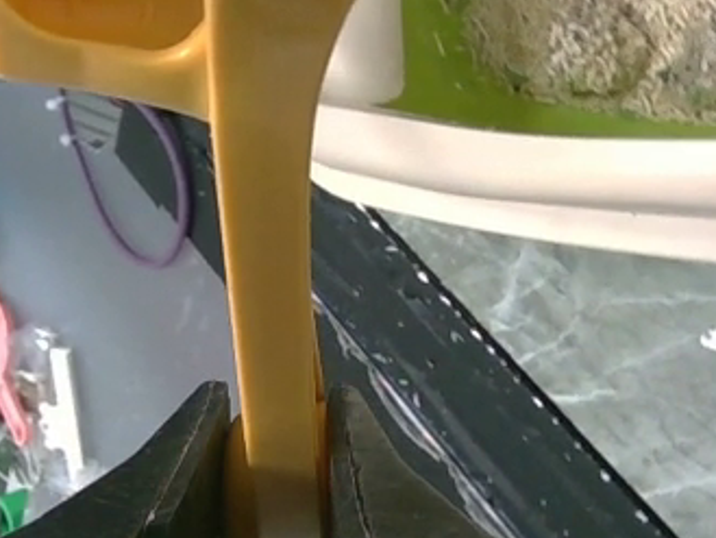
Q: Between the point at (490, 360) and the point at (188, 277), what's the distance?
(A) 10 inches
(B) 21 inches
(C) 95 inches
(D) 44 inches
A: (A) 10 inches
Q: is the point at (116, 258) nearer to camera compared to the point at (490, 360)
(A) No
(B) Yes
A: (A) No
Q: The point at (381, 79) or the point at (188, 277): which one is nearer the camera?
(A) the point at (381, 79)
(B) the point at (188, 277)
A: (A) the point at (381, 79)
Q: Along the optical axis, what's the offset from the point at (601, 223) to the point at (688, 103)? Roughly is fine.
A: 2 inches
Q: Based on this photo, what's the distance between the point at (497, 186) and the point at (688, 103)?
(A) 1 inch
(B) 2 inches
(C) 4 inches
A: (C) 4 inches
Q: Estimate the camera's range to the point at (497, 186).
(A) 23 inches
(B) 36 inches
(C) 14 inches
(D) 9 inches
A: (D) 9 inches
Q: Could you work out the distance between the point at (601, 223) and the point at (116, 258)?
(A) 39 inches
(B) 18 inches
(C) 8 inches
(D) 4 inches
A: (B) 18 inches
